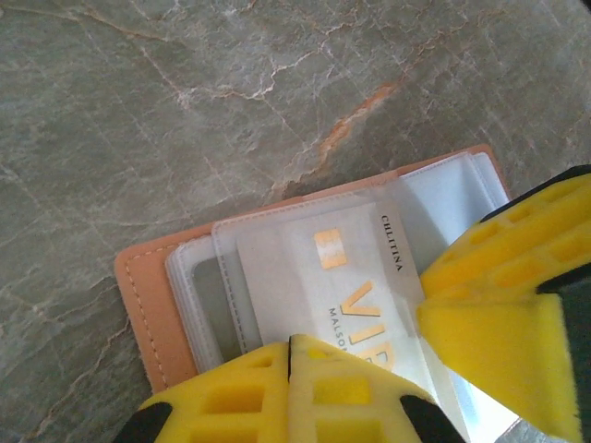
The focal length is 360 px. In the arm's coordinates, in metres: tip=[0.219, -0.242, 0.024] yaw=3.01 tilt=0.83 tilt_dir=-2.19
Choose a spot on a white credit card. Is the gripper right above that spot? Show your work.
White credit card: pixel (323, 278)
Spot straight below the gripper: (273, 352)
Error right in the picture ≈ 0.010 m
Error up in the picture ≈ 0.022 m
Picture right, in the arm's axes = (cos(yaw), sin(yaw)) = (cos(3.01), sin(3.01)) = (-0.991, 0.131)
Picture up, in the arm's axes = (-sin(yaw), cos(yaw)) = (-0.131, -0.991)
Move = error right * picture right + error up * picture up = 0.010 * (-0.991, 0.131) + 0.022 * (-0.131, -0.991) = (-0.013, -0.020) m
Goal = tip + move = (0.219, -0.242) + (-0.013, -0.020) = (0.206, -0.262) m
Length of the move = sqrt((-0.013)^2 + (-0.020)^2) = 0.024 m
Lined up (within 0.02 m)? 0.024 >= 0.02, so no
